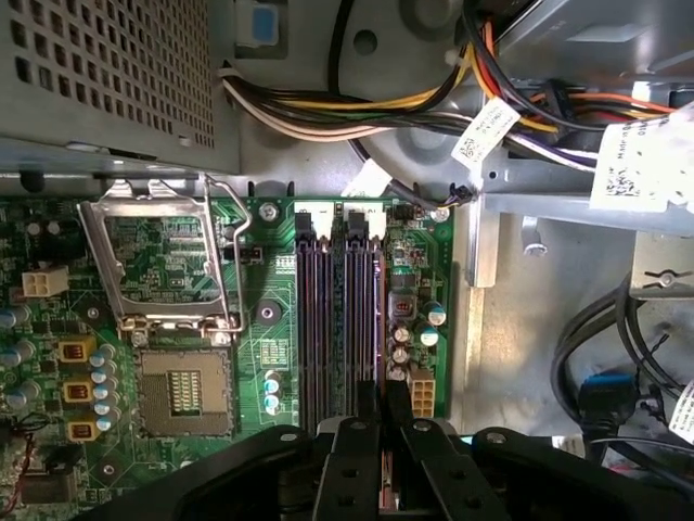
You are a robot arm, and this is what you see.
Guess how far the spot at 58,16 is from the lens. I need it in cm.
6 centimeters.
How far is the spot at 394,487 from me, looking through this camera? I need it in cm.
12 centimeters.
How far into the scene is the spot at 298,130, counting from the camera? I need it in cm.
17 centimeters.
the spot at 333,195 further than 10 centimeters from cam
Yep.
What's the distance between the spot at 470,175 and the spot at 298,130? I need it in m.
0.08 meters.
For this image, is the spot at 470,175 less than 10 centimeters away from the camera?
Nope.
